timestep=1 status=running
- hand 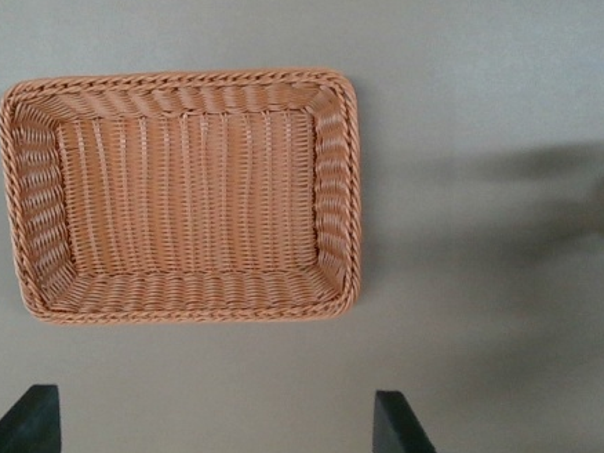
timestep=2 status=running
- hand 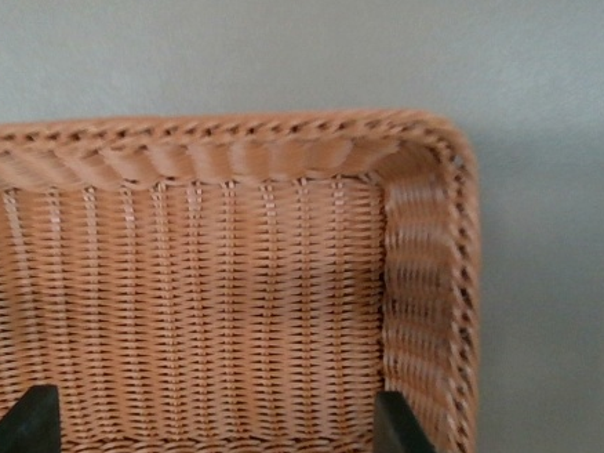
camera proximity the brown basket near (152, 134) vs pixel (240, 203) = brown basket near (152, 134)
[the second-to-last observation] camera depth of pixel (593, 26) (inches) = 22.6
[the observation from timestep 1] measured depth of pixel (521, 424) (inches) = 25.6
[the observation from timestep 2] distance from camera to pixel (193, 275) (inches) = 13.2
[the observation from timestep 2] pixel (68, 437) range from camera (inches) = 13.6
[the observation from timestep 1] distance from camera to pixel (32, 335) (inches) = 23.2
